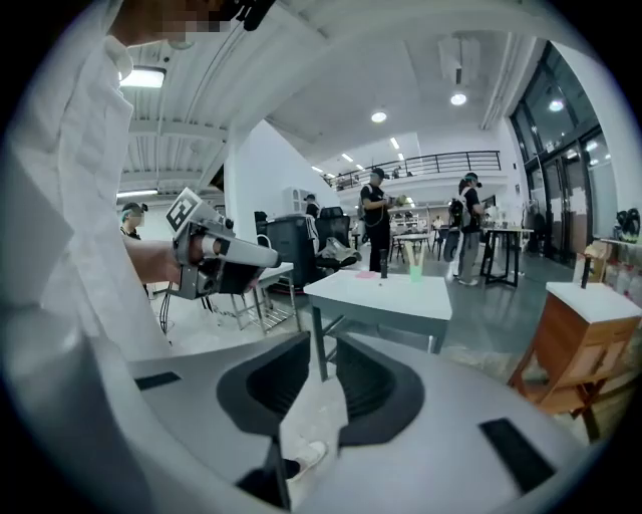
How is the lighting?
The room is brightly lit by ceiling lights.

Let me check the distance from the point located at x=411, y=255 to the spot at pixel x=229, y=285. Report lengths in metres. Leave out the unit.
0.83

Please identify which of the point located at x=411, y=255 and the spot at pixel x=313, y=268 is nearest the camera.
point located at x=411, y=255

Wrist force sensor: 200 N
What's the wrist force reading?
200 N

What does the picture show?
It's a fisheye view, past dark gripper fingers, of a bright white room with several people, small tables and office chairs.

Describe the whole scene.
A large, white, high-ceilinged room has a railed upper level and tall dark-framed windows on the right. Several people in caps stand around the room, and someone in white close by on the left holds a gripper-like device with a square black-and-white marker. A small white table with a green cup stands in the middle, with a wooden piece of furniture with a white top to the right.

